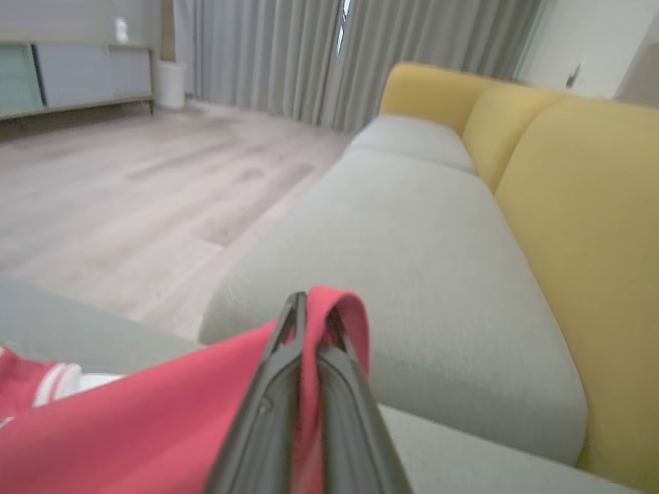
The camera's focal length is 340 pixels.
What is the depth value of the yellow backrest at (619, 241)?
A: 35.0 centimeters
B: 56.5 centimeters
B
please estimate depth for the surface at (237, 132)
A: 265.7 centimeters
B: 489.5 centimeters
C: 144.2 centimeters
D: 902.0 centimeters
A
Depth to the surface at (250, 89), please.
A: 345.9 centimeters
B: 216.7 centimeters
C: 85.0 centimeters
D: 135.7 centimeters
A
From the surface at (250, 89), how far is the yellow backrest at (619, 241)?
A: 351.9 centimeters
B: 101.5 centimeters
C: 189.0 centimeters
D: 54.5 centimeters
A
